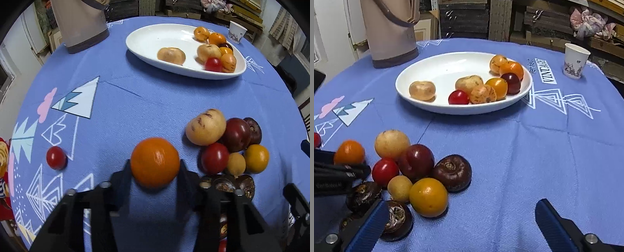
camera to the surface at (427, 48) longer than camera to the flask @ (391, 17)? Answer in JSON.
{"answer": true}
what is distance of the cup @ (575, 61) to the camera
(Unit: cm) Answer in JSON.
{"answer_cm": 38.6}
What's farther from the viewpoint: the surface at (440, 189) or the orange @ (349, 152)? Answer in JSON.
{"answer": "orange @ (349, 152)"}
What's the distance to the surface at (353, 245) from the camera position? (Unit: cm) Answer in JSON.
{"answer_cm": 5.4}
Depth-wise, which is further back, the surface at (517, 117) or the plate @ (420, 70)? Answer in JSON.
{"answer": "plate @ (420, 70)"}
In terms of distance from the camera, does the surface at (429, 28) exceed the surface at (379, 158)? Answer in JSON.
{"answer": true}
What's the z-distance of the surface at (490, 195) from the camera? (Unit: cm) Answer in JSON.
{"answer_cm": 17.9}
